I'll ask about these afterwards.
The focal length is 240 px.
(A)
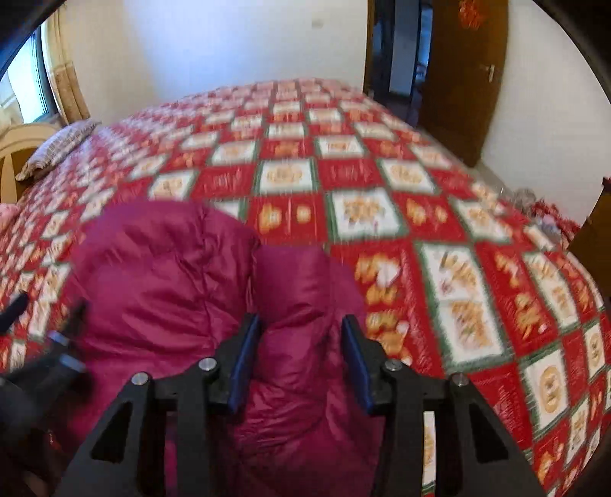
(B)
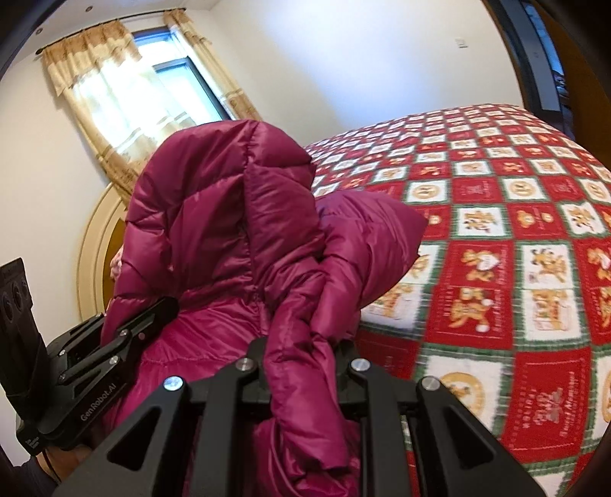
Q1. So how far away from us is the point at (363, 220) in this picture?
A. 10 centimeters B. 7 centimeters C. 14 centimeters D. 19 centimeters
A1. C

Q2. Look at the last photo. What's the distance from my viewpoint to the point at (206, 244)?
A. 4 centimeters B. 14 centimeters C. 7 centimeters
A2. B

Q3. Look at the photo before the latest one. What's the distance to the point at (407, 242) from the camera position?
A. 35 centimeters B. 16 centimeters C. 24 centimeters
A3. C

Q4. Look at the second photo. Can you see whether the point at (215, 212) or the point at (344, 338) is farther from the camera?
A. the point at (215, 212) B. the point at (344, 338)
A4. A

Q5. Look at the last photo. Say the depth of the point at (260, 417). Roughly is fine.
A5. 7 centimeters.

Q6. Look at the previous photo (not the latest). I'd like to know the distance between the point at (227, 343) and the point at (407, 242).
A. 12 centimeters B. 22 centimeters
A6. B

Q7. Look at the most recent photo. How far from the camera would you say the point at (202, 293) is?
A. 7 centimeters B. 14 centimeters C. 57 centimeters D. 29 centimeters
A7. B

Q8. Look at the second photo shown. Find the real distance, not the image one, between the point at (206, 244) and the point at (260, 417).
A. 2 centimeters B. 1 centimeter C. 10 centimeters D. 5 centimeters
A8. C

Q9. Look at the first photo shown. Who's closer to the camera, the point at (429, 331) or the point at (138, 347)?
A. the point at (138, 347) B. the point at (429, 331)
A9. A

